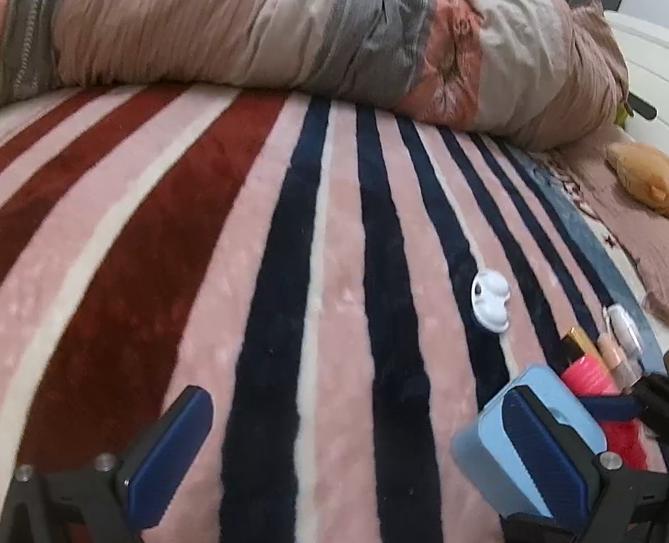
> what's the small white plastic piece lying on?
the striped blanket
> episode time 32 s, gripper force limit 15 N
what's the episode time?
32 s
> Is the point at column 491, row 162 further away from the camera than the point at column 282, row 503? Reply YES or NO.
YES.
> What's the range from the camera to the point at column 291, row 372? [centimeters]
I'd estimate 17.1 cm.
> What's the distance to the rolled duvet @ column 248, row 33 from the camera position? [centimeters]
37.7 cm, roughly.
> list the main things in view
striped blanket, bunched-up duvet, light blue box, small white plastic piece, pink-red item, small bottles or tubes, tan plush-like item, gripper fingers
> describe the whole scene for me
The camera looks across a bed covered by a striped blanket in pink, dark red, navy and cream, with a bunched-up duvet along the far side. A few small items sit toward the right, including a light blue box, a white plastic piece and some cosmetic-looking tubes. Two dark gripper fingers with blue pads reach in from the bottom edge.
